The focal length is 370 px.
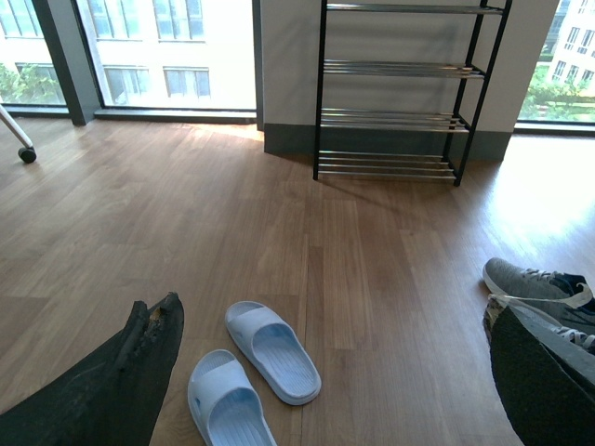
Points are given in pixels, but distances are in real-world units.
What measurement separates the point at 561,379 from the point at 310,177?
49.25 inches

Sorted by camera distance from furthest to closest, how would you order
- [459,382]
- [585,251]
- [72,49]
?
[72,49]
[585,251]
[459,382]

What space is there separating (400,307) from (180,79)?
5.287 feet

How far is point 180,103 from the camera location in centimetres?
191.1

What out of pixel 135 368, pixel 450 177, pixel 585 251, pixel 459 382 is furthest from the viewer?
pixel 450 177

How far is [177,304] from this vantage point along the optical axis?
0.314 feet

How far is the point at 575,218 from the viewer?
1084mm

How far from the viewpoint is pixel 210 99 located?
1.89 m

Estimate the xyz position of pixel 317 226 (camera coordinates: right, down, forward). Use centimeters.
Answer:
(5.8, -0.6, 104.9)

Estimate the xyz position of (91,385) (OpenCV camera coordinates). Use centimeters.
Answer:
(-3.8, 2.9, 6.7)

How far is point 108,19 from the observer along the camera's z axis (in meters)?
1.73

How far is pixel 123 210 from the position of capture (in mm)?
1119

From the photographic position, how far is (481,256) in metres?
0.94

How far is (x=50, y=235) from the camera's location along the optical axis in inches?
39.72

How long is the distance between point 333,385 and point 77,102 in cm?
179.6

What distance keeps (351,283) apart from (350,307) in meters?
0.07

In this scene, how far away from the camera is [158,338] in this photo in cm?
8.5

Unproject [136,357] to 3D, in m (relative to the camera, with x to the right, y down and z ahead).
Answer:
(-0.034, 0.027, 0.078)

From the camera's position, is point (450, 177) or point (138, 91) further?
point (138, 91)

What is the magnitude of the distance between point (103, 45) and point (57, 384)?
2.15 metres

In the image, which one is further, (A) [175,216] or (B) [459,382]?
(A) [175,216]

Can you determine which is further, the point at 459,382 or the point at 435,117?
the point at 435,117

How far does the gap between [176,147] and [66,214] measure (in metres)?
0.56
